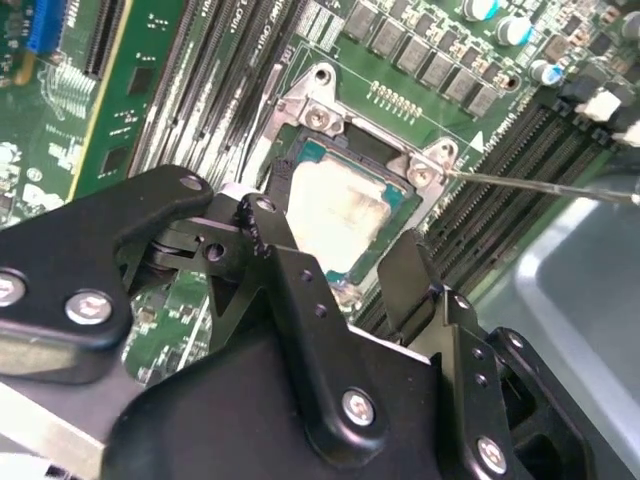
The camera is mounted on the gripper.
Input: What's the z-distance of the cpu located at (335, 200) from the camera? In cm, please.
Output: 15.7 centimeters
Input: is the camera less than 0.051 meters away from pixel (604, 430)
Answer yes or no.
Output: no
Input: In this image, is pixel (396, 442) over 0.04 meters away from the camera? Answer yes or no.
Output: yes
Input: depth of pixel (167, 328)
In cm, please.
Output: 20.1 centimeters
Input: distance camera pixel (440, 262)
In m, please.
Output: 0.182 meters
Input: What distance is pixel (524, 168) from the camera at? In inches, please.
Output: 6.3 inches
